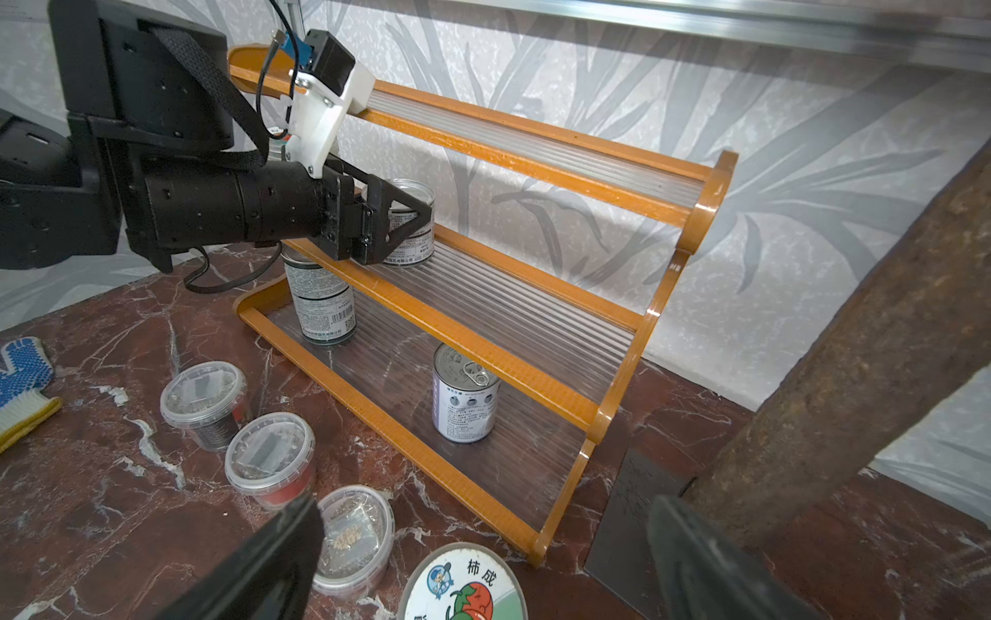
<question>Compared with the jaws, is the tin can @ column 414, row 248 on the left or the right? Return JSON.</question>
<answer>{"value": "left"}</answer>
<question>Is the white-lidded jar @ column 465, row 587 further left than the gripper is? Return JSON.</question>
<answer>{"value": true}</answer>
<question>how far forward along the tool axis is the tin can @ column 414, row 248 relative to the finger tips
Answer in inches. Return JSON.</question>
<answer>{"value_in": 11.8}</answer>
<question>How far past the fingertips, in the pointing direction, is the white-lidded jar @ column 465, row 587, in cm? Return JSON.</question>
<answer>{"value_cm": 6.9}</answer>
